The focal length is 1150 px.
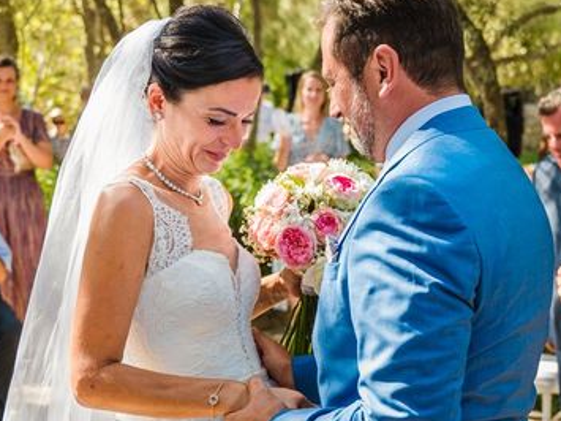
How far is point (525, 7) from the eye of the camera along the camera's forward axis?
1812 centimetres

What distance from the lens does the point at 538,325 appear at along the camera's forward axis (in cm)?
218

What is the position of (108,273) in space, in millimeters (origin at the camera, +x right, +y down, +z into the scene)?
(-403, 147, 2734)

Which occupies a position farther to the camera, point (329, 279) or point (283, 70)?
point (283, 70)

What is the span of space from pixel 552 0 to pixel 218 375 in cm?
1622

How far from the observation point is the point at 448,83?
2203mm

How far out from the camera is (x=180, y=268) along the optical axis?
295 centimetres

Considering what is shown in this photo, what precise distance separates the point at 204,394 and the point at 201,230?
62 centimetres

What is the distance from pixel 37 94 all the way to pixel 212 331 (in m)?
20.3

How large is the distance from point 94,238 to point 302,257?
70 cm

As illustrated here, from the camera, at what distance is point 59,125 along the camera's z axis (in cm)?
2091

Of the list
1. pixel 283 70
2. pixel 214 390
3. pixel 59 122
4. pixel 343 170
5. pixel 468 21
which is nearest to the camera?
pixel 214 390

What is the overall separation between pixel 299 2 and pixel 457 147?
2185 centimetres

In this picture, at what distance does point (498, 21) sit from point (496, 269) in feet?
45.3

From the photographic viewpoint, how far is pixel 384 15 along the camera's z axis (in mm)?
2120

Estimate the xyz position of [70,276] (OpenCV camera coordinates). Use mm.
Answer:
(-584, 183, 3256)

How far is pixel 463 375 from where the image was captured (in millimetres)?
1990

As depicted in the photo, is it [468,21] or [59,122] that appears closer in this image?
[468,21]

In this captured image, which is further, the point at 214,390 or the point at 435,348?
the point at 214,390

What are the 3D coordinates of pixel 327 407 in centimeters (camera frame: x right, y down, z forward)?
(9, 38, 220)

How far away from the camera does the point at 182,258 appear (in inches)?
117

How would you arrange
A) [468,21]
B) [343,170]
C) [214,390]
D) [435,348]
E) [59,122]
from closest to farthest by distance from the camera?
[435,348], [214,390], [343,170], [468,21], [59,122]

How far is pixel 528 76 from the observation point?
58.4ft
